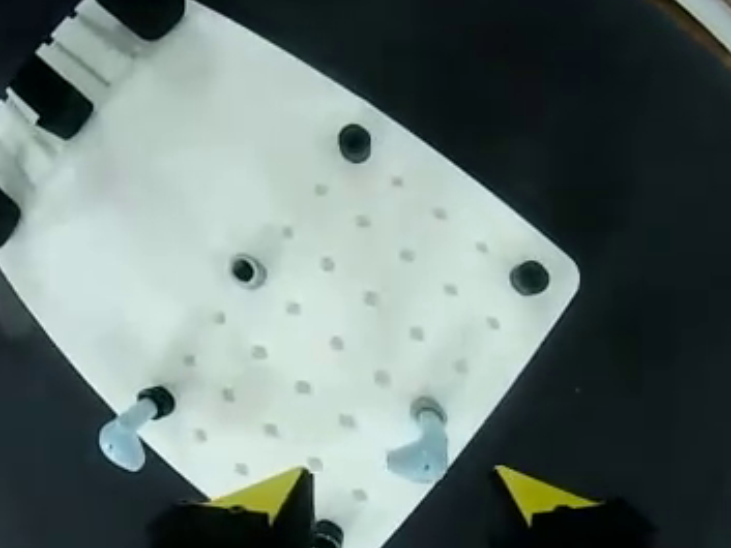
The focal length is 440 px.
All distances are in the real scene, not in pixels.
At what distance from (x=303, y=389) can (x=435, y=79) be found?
134 millimetres

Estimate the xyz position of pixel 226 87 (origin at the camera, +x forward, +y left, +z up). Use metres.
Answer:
(0.166, 0.059, 0.079)

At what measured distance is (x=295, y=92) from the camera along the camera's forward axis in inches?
6.51

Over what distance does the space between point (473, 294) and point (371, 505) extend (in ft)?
0.28

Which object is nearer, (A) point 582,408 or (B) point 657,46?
(A) point 582,408

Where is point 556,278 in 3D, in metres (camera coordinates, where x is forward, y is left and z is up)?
(0.154, -0.071, -0.001)

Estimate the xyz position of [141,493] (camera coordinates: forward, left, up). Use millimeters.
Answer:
(151, 98, -89)

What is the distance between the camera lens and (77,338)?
6.10 inches

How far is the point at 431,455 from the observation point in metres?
0.12

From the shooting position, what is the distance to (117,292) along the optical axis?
15.7 centimetres

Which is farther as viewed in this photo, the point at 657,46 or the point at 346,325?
the point at 657,46

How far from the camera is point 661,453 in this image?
0.482ft

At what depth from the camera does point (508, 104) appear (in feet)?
0.55

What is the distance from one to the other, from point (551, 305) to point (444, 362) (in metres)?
0.05

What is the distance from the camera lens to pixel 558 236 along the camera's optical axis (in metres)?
0.16

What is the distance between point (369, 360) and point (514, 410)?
0.06 meters

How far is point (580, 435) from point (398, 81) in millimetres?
162

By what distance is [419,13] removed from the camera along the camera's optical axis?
0.577 feet

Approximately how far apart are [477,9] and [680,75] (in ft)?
0.38

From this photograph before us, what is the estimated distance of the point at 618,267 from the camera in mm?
158
